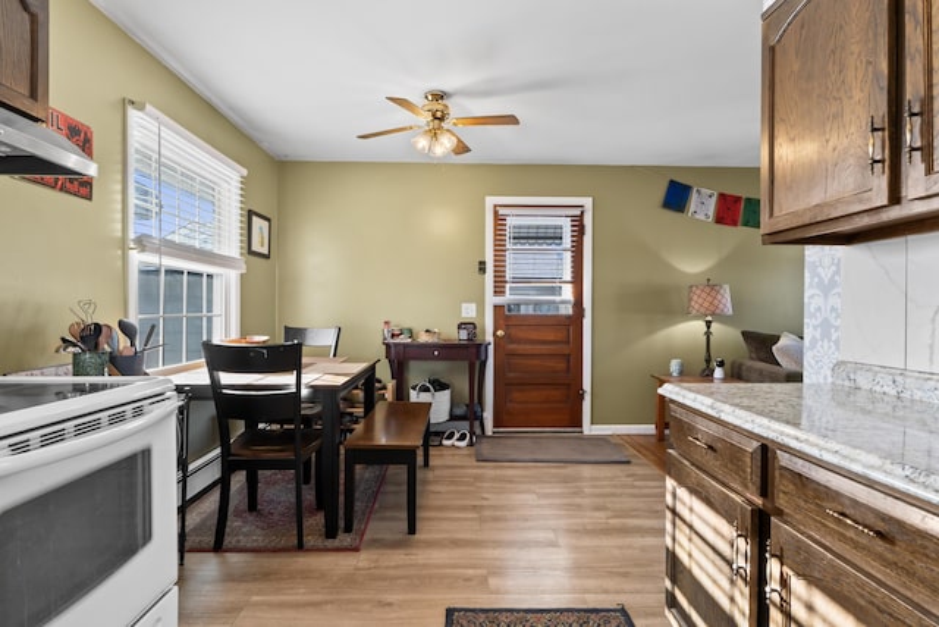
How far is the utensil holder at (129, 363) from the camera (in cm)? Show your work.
Opposite edges: (109, 363), (144, 363)
True size ≈ 13.9 cm
Apparent size = 144 − 109 = 35 px
Focal length ≈ 470 px
Distance = focal length × true size / apparent size = 470 × 13.9 / 35 = 186.7 cm
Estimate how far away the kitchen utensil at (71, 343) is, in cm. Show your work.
Opposite edges: (59, 347), (87, 348)
True size ≈ 10.1 cm
Apparent size = √((87 − 59)² + (348 − 347)²) = 28 px
Distance = focal length × true size / apparent size = 470 × 10.1 / 28 = 169.5 cm
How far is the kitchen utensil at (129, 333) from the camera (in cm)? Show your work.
Opposite edges: (118, 319), (137, 349)
True size ≈ 14.8 cm
Apparent size = √((137 − 118)² + (349 − 319)²) = 36 px
Distance = focal length × true size / apparent size = 470 × 14.8 / 36 = 193.2 cm
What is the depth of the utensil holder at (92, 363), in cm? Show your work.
Opposite edges: (71, 363), (108, 363)
True size ≈ 12.8 cm
Apparent size = 108 − 71 = 37 px
Distance = focal length × true size / apparent size = 470 × 12.8 / 37 = 162.6 cm
